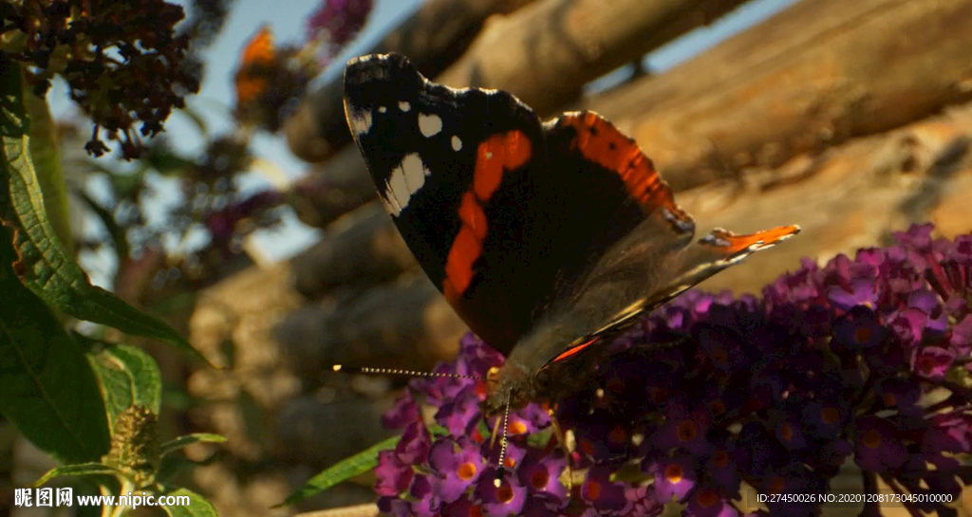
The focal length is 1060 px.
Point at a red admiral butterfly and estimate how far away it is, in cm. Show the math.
Pixel: (527, 216)
Endpoints: (345, 101), (663, 303)
Size in the image = √((663 - 345)² + (303 - 101)²) = 377 px
Physical size ≈ 3.3 cm
Distance from the camera = focal length × physical size / size in the image = 1060 × 3.3 / 377 = 9.3 cm
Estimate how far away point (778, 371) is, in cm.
8.2
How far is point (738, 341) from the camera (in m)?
0.083
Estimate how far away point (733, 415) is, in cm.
8.4
